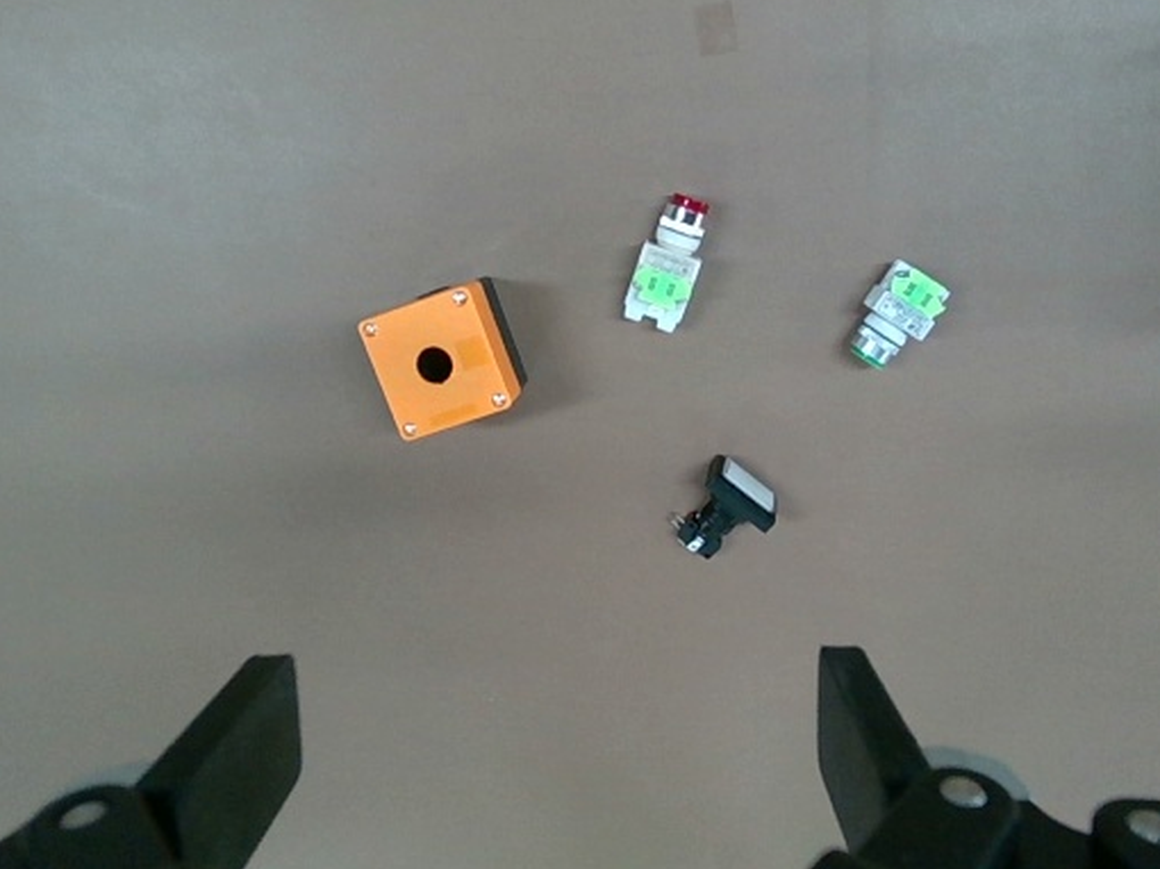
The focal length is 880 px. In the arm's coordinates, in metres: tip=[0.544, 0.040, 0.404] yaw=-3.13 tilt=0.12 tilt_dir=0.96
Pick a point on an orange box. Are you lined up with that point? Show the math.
Orange box: at (442, 351)
Spot straight below the gripper: (647, 316)
Error right in the image: about -0.120 m
Error up in the image: about -0.011 m
Image right, in the arm's axes = (cos(yaw), sin(yaw)) = (cos(-3.13), sin(-3.13)) = (-1.000, -0.012)
Image up, in the arm's axes = (-sin(yaw), cos(yaw)) = (0.012, -1.000)
Move = error right * image right + error up * image up = -0.120 * (-1.000, -0.012) + (-0.011) * (0.012, -1.000) = (0.120, 0.012) m
Goal = tip + move = (0.544, 0.040) + (0.120, 0.012) = (0.664, 0.052) m
Length of the move = sqrt(0.120^2 + 0.012^2) = 0.121 m
Lined up (within 0.02 m)? 0.121 >= 0.02, so no
